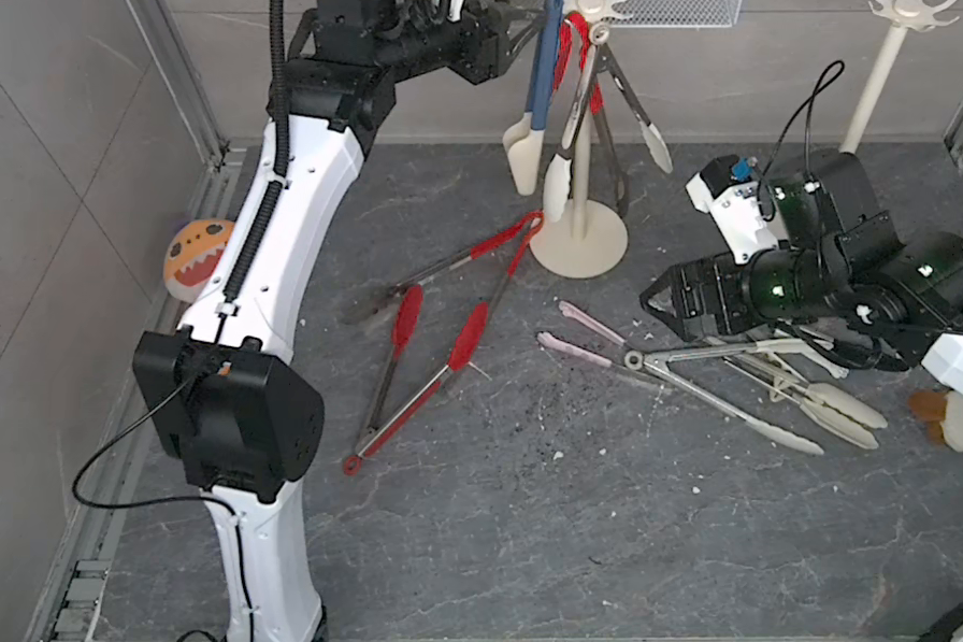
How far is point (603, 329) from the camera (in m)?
1.001
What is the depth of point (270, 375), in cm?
48.4
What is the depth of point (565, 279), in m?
1.067
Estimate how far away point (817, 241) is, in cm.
57.8
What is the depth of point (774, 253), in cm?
66.9
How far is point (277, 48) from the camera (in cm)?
57.9
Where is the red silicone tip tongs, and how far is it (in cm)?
(470, 337), 94.7 cm
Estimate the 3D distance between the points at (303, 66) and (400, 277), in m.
0.504
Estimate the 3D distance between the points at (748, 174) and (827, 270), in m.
0.128
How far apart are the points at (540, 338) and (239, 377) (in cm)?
54.4
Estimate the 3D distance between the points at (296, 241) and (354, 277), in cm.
54.7
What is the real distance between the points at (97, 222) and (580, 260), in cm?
61.8
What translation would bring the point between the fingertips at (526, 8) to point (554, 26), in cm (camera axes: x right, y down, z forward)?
2.8, 1.3, 2.1
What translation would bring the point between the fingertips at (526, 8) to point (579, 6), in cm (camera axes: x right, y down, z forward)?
5.4, -0.6, 2.1
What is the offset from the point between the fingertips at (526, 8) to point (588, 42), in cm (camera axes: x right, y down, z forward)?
6.2, 3.2, 0.8
